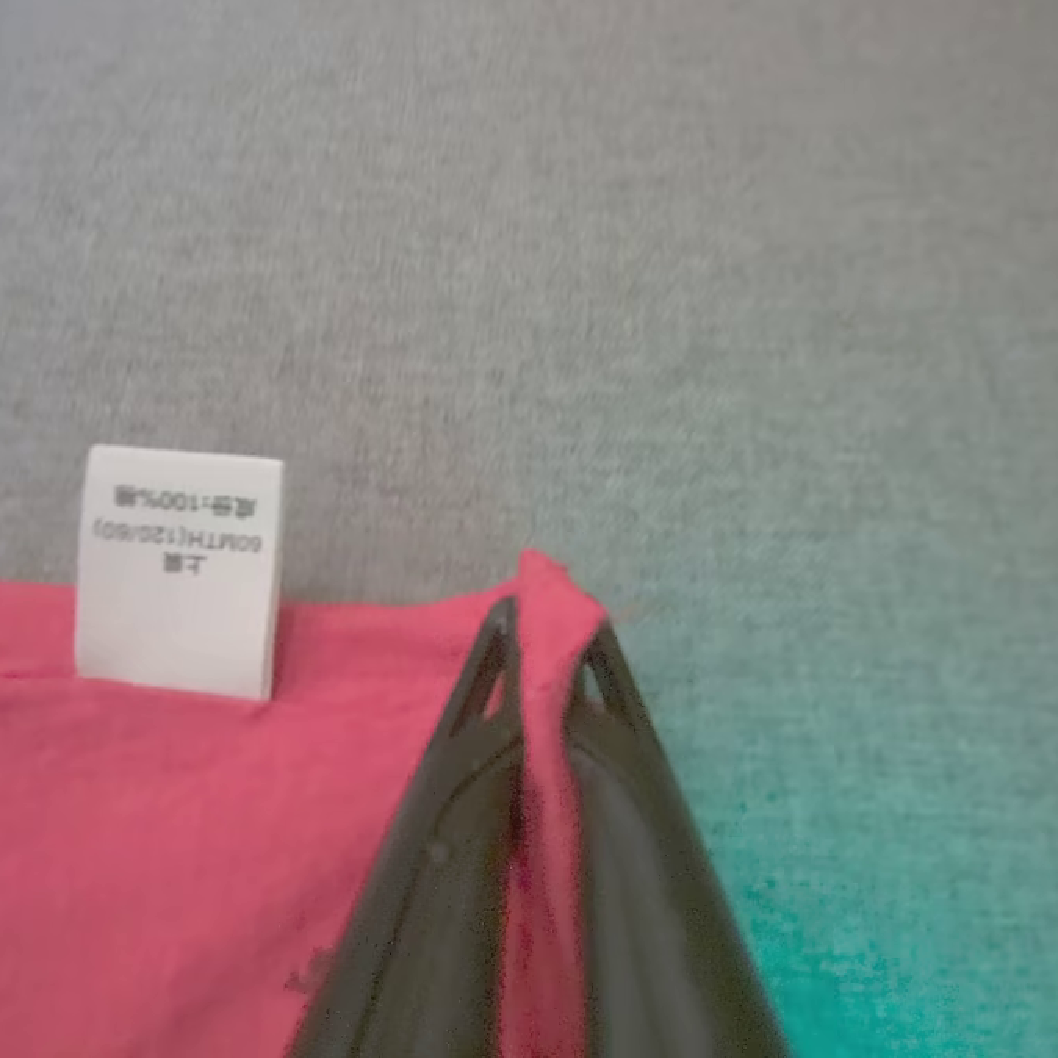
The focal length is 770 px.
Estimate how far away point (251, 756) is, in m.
0.104
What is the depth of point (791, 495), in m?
0.120
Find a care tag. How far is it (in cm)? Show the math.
Location: (182, 507)
Edge pixels: (169, 687), (187, 453)
Apparent span = sqrt((187 - 169)^2 + (687 - 453)^2) = 235 px
Physical span: about 3.2 cm
Depth = focal length * physical span / apparent span = 770 * 3.2 / 235 = 10.5 cm
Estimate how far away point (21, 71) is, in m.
0.181
